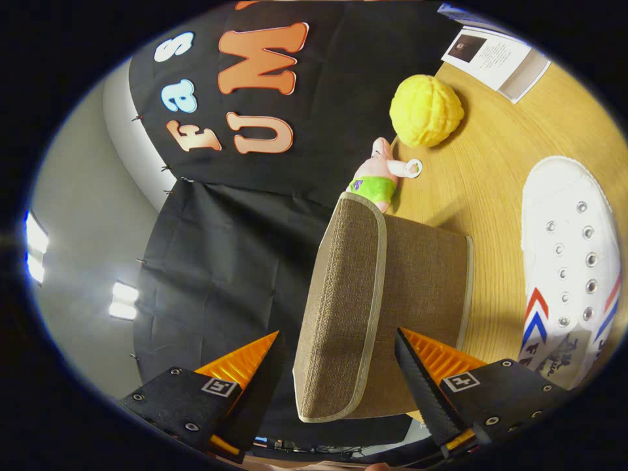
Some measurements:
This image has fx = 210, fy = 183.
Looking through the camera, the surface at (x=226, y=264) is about 110.4 cm away.
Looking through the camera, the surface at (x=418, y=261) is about 19.9 cm away.
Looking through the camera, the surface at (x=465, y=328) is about 18.2 cm away.
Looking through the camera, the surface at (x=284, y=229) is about 115.5 cm away.
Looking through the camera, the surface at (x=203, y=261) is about 111.6 cm away.
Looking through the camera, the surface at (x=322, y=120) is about 68.8 cm away.
